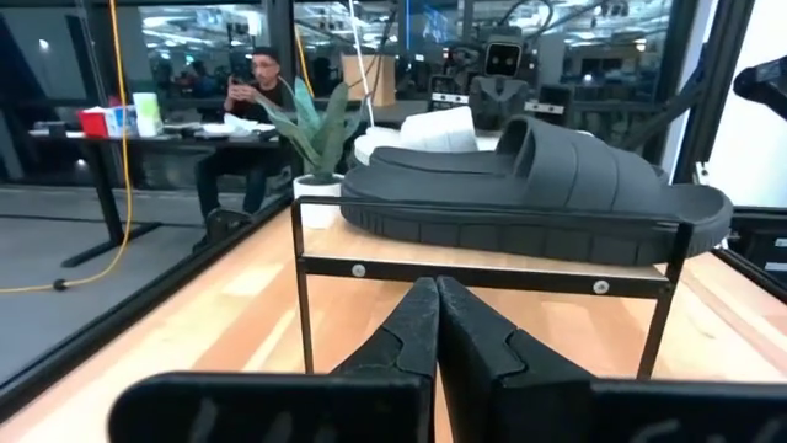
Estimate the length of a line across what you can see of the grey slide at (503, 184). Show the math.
Physical size ~ 22.3 cm
Edge pixels: (358, 167), (731, 211)
Size in pixels = sqrt((731 - 358)**2 + (211 - 167)**2) = 376 px
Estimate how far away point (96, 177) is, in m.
2.66
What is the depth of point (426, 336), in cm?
7.0
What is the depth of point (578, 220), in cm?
19.5
